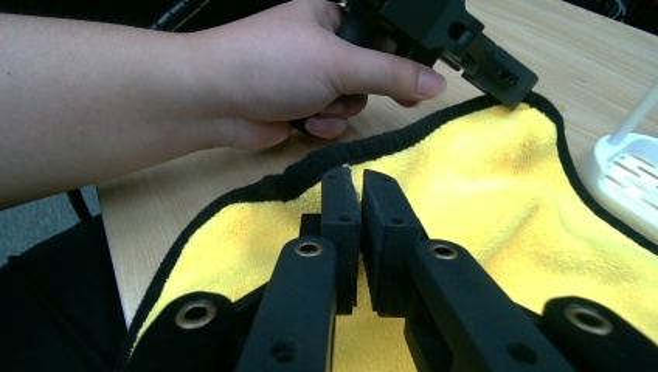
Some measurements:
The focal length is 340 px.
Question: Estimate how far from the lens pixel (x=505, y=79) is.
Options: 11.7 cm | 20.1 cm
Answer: 20.1 cm

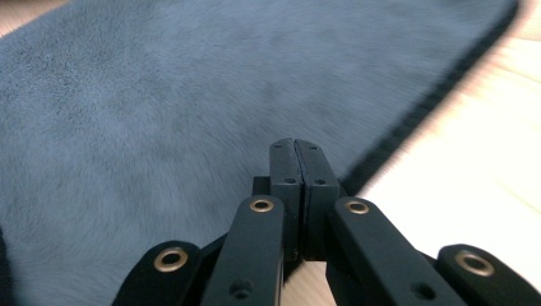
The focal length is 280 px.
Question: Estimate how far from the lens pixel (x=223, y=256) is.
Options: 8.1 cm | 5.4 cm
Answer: 5.4 cm

